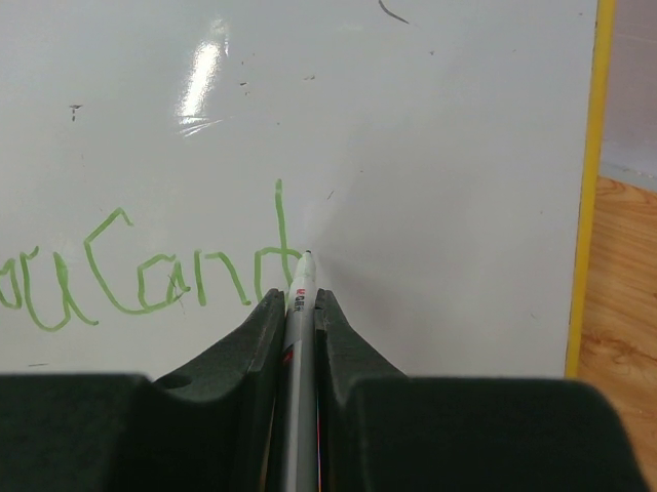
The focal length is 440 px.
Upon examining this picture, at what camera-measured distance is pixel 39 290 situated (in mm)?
213

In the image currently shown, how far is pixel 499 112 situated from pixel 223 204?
0.12m

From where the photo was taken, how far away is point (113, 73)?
0.556 feet

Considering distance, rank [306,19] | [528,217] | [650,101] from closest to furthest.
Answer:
[306,19] < [528,217] < [650,101]

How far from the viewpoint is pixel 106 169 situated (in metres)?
0.19

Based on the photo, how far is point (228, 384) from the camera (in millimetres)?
73

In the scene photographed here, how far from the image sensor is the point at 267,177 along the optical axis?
0.18 meters

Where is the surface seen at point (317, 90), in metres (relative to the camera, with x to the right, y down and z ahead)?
(-0.004, -0.058, 0.164)

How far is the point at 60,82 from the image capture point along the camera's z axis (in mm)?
173

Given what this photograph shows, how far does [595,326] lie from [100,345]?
323mm

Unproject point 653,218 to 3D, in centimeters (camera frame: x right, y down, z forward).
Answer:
(26.0, -2.2, 35.5)

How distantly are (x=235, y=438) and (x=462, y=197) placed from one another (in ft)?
0.44

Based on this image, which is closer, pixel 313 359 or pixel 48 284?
pixel 313 359

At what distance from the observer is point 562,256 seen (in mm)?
182

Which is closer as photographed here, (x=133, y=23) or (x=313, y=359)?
(x=313, y=359)

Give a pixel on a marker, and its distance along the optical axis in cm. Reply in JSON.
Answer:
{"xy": [302, 309], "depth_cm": 12.9}

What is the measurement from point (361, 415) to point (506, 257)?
0.543 ft

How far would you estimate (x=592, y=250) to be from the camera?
347 mm
